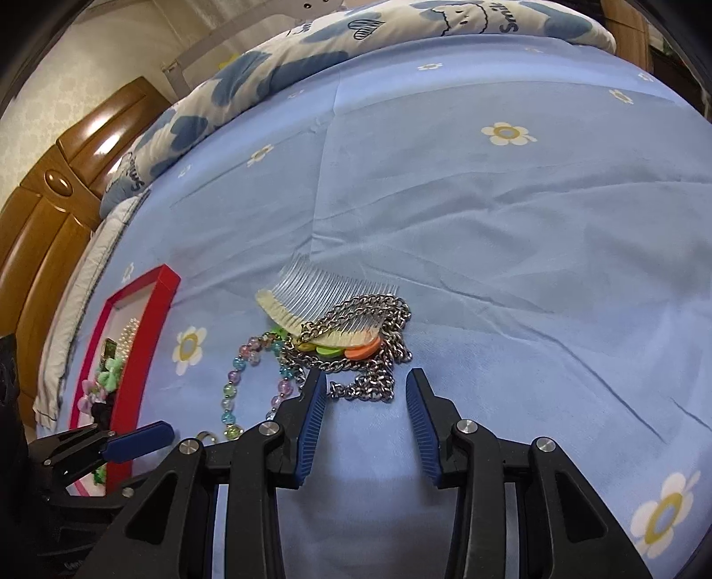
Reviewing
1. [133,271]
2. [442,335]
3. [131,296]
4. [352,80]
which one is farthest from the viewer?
[352,80]

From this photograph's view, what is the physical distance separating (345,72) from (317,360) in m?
0.66

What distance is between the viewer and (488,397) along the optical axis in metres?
0.10

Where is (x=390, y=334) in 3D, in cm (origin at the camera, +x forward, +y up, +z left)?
(13.5, -1.4, -1.4)

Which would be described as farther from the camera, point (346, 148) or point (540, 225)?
point (346, 148)

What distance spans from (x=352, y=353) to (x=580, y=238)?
0.15 meters

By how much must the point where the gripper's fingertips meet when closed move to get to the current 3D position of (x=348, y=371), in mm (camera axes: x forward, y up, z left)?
(6, 4, 8)

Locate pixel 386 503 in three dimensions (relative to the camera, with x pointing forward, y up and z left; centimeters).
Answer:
(9.6, -8.4, -1.0)

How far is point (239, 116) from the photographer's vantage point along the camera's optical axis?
1.964ft

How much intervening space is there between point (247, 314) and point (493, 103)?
1.085 ft

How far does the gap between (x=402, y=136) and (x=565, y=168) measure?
6.17 inches

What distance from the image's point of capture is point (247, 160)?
1.148 ft

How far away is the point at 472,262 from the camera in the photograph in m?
0.14

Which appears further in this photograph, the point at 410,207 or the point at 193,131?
the point at 193,131

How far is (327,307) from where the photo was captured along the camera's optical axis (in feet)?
0.52

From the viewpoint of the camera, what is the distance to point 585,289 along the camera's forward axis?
10.8cm

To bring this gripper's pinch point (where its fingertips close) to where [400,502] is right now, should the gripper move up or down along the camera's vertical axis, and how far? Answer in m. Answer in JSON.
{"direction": "down", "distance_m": 0.046}

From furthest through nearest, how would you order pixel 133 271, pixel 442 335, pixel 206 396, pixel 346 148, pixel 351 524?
pixel 133 271
pixel 346 148
pixel 206 396
pixel 442 335
pixel 351 524

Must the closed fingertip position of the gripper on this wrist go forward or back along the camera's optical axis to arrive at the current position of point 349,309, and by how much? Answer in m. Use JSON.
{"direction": "forward", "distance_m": 0.025}

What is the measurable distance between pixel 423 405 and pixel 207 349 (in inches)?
6.51

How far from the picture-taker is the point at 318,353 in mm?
144

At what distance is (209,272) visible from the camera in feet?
0.77

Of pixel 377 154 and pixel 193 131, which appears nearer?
pixel 377 154

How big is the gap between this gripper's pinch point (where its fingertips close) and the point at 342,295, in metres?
0.06

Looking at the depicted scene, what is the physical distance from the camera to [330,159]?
0.25 meters

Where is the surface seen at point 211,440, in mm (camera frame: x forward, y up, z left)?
(141, -85, 96)

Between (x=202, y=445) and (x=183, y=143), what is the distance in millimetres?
917
